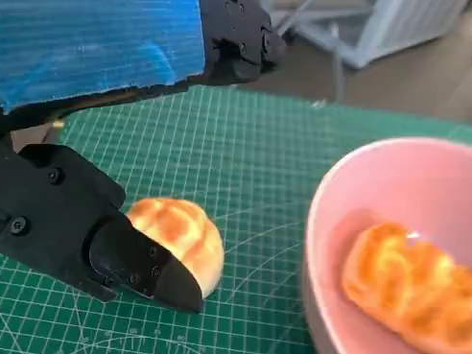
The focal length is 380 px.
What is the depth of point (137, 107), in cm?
39.4
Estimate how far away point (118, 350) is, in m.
0.241
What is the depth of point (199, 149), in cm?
36.5
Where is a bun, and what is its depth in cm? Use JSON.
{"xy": [184, 229], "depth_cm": 24.8}
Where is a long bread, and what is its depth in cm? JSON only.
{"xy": [424, 292], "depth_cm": 21.9}
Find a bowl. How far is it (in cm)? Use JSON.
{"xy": [400, 187], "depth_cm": 26.9}
